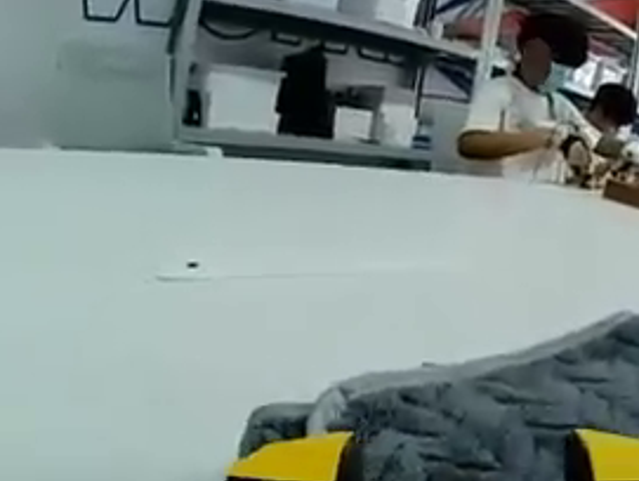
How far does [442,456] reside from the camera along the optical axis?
0.151 m

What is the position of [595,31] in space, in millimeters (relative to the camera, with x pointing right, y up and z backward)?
(2018, 1610, -3114)

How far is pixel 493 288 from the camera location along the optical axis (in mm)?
378

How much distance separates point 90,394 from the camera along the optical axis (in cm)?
19.3

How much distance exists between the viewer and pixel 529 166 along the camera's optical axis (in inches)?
55.85

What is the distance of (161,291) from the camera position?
30.9 centimetres

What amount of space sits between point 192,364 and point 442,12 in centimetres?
311.6

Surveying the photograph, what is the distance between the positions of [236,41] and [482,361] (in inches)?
101.93

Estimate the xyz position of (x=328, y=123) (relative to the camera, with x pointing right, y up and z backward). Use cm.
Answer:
(3.6, 58.3, -247.4)

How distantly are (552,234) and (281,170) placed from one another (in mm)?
480

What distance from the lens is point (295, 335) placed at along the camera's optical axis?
0.891 ft

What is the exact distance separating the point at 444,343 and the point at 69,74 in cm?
182.3

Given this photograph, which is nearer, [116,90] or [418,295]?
[418,295]

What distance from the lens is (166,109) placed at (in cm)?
177.6

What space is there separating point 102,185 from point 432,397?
0.533 meters

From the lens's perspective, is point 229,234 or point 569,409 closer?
point 569,409

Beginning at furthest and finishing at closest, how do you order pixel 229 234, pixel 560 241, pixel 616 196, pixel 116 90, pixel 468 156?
pixel 116 90 > pixel 468 156 > pixel 616 196 > pixel 560 241 > pixel 229 234

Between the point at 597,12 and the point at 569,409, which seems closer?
the point at 569,409

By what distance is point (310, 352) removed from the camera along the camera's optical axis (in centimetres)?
25.5

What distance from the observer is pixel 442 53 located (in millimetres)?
2473

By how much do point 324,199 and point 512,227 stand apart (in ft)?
0.837

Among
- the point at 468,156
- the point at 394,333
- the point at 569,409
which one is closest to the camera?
the point at 569,409

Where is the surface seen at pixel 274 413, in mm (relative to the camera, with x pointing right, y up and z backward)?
(-17, -57, -160)
